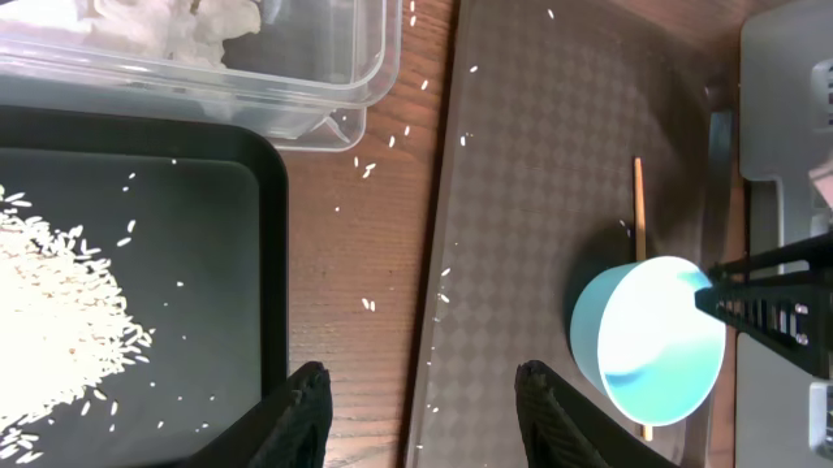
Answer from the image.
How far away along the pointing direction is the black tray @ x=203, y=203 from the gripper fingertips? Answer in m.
0.133m

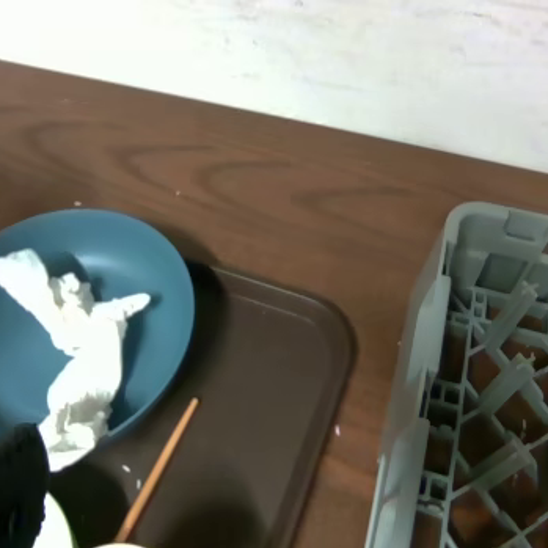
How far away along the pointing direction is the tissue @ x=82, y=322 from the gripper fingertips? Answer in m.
0.259m

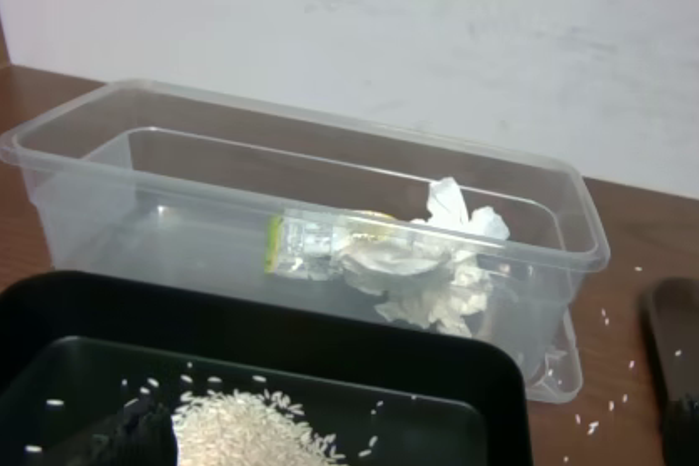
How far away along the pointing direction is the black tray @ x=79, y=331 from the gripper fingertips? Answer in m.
0.175m

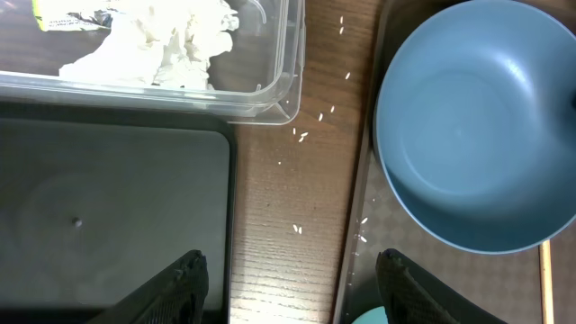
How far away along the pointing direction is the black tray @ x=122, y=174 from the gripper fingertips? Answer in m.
0.143m

